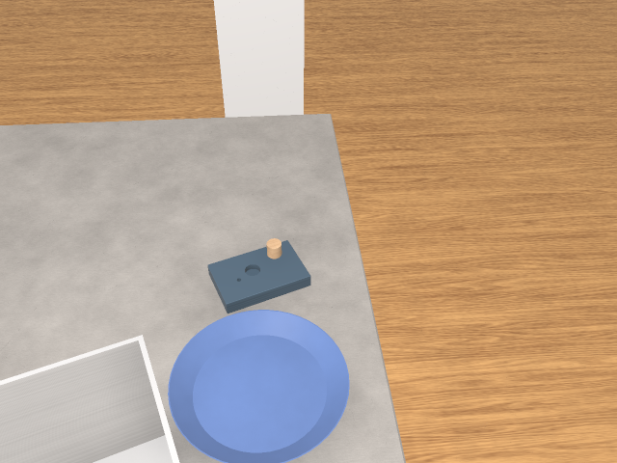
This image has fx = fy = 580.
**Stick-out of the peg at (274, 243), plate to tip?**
About 1.6 cm

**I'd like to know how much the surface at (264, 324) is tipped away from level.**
About 39°

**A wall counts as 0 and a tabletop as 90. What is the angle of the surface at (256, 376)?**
About 90°

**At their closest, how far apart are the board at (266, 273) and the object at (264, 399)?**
About 2.0 cm

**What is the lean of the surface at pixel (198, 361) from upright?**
About 53°

